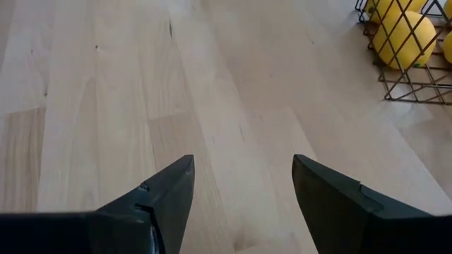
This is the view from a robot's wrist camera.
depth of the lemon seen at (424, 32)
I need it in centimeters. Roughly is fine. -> 23
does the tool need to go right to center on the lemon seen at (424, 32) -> Yes
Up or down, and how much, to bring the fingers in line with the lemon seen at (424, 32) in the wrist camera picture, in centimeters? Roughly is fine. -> 7 up
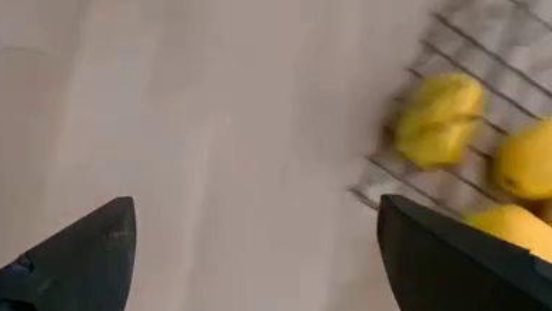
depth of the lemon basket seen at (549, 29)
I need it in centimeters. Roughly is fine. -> 37
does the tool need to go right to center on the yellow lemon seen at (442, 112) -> Yes
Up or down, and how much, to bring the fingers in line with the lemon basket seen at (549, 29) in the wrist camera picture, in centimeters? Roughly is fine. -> 1 up
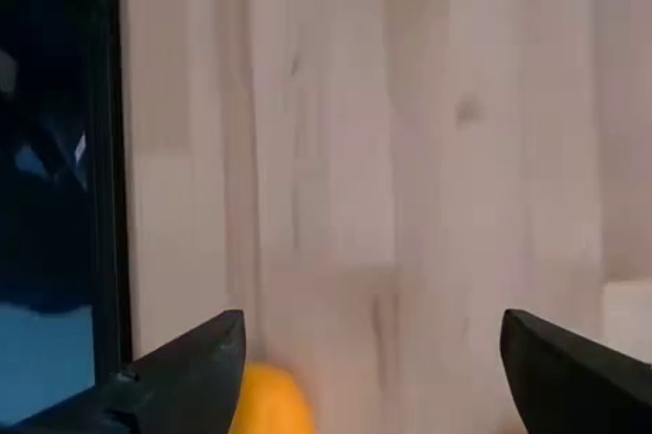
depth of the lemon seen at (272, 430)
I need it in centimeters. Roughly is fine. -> 27
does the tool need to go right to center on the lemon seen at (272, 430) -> No
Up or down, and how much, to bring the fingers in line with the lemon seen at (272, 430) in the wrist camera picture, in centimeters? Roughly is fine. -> 13 down
